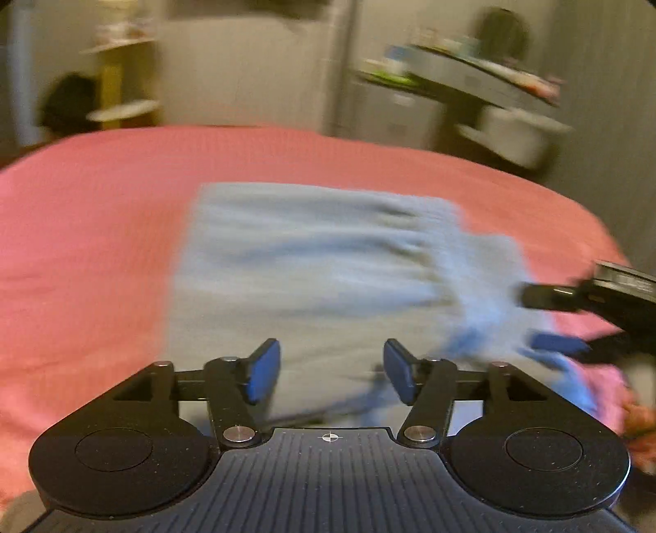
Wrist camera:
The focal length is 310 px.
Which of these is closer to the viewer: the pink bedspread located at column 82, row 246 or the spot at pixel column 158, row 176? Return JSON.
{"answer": "pink bedspread located at column 82, row 246"}
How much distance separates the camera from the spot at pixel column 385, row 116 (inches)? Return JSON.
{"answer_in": 52.9}
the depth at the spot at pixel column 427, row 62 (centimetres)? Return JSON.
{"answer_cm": 122.8}
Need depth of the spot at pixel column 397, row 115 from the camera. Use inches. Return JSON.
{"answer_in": 52.8}
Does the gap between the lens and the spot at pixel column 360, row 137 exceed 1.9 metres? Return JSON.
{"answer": false}
